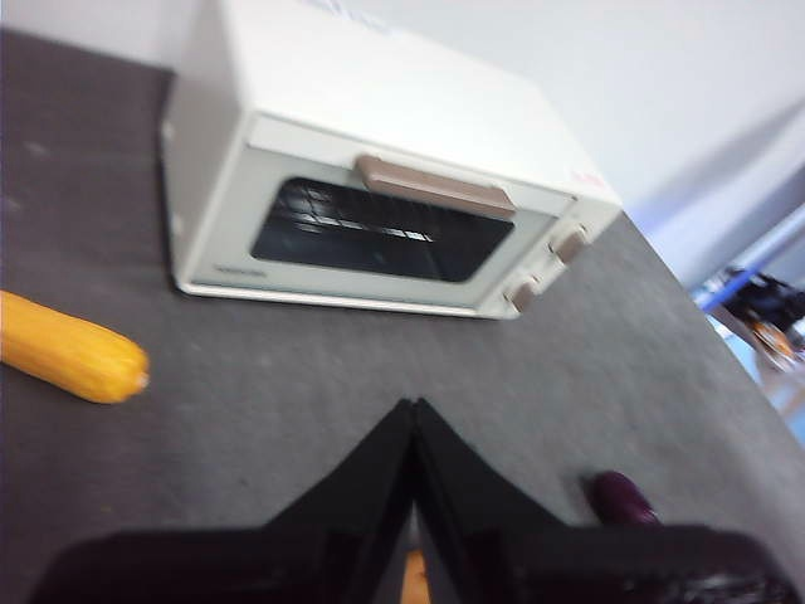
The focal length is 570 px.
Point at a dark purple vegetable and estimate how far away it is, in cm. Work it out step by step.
Pixel: (623, 497)
Opposite edges: (589, 497), (644, 497)
Span in the image = 644 - 589 = 55 px
True span ≈ 4.9 cm
Distance = focal length * true span / span in the image = 570 * 4.9 / 55 = 50.8 cm
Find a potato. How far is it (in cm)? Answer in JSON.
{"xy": [414, 580], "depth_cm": 38.6}
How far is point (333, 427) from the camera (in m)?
0.463
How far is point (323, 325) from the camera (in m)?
0.529
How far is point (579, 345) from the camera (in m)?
0.719
